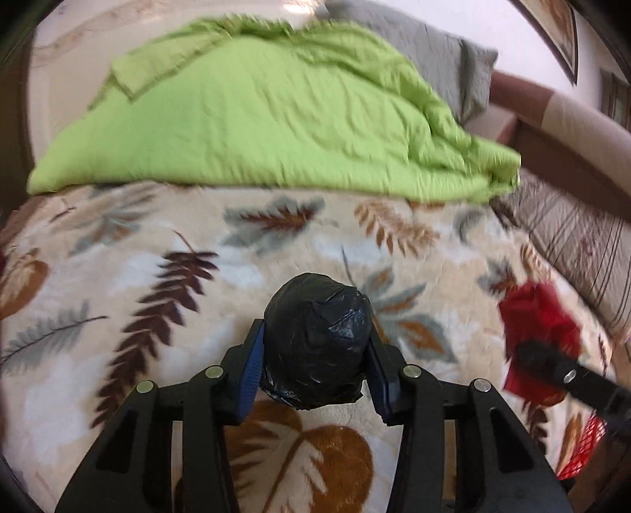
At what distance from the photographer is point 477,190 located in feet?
1.625

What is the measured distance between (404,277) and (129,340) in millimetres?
285

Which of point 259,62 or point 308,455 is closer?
point 308,455

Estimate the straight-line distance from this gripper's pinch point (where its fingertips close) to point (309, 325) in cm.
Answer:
3.7

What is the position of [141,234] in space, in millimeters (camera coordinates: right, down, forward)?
(-197, -33, 227)

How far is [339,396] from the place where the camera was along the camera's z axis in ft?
0.327

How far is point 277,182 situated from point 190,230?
0.566ft

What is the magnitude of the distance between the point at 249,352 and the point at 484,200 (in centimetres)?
67.7

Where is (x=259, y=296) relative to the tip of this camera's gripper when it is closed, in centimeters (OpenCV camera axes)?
(-4.9, -0.4, 8.4)

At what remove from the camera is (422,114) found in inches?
20.15

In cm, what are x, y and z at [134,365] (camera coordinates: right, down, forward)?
(-13.6, 7.7, 13.4)

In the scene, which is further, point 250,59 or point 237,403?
point 250,59

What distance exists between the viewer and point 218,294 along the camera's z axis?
0.207 metres

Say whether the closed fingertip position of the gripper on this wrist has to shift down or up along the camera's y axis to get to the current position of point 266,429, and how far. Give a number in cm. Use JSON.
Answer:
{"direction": "down", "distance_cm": 7.3}

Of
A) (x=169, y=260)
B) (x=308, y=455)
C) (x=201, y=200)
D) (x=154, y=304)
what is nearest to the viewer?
(x=308, y=455)

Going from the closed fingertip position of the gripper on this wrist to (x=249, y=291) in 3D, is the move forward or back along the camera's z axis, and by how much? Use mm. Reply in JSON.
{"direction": "forward", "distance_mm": 87}

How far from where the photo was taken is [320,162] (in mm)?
399

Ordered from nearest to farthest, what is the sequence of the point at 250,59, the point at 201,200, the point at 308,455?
1. the point at 308,455
2. the point at 201,200
3. the point at 250,59

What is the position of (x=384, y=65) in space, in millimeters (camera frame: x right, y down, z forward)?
(184, -515, 457)

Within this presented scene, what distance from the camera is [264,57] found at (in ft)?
1.281

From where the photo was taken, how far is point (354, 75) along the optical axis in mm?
479

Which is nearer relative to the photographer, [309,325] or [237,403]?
[237,403]

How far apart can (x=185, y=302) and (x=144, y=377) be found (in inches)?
3.06

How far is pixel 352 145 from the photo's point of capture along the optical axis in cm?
43.6

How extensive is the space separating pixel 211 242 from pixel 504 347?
1.169 feet

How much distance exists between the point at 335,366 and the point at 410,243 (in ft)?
0.887

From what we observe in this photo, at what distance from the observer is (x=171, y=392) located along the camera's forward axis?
64 mm
